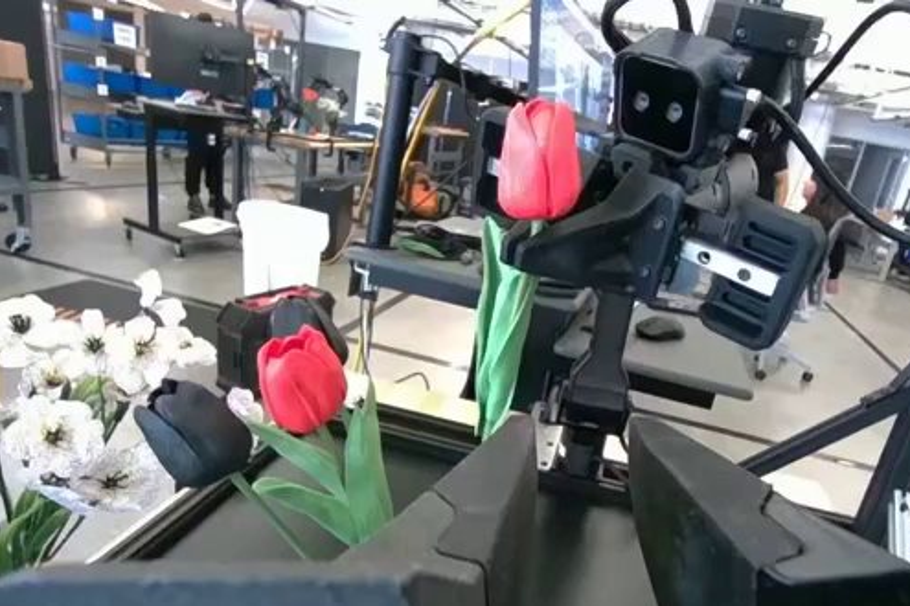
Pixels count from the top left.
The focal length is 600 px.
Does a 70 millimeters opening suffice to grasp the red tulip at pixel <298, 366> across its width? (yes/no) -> Yes
